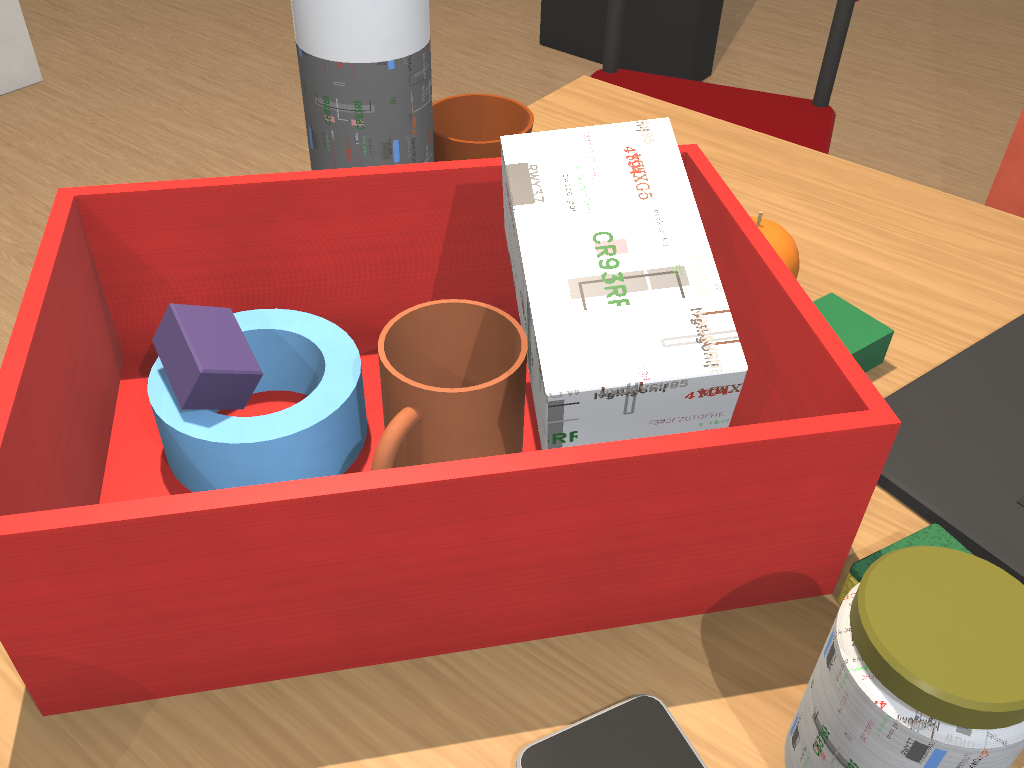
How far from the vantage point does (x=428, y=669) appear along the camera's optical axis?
1.464 feet

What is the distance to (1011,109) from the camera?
9.047 ft

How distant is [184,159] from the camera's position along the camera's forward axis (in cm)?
240.0

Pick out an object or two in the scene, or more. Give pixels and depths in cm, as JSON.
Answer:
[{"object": "mug", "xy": [451, 360], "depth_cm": 52.7}, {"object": "box", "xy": [616, 286], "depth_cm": 43.5}]

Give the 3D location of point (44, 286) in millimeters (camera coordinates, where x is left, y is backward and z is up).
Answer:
(229, -465, 48)

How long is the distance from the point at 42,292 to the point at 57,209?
0.262ft

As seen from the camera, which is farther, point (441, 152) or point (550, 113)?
point (550, 113)

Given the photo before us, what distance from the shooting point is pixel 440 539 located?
1.305ft

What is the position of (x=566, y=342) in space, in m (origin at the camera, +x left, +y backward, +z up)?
(-0.024, -0.419, 0.018)

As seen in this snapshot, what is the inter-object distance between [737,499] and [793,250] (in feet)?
0.898

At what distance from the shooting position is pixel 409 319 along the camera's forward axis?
0.497 m

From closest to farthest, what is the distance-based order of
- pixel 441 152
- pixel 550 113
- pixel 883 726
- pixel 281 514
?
pixel 883 726 → pixel 281 514 → pixel 441 152 → pixel 550 113

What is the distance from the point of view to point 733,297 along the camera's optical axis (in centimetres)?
54.4

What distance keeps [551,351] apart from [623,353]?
0.103 ft

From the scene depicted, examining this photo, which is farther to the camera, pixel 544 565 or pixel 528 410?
pixel 528 410

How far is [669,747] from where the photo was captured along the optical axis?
0.411 metres

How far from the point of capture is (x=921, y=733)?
0.323m

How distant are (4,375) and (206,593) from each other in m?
0.133
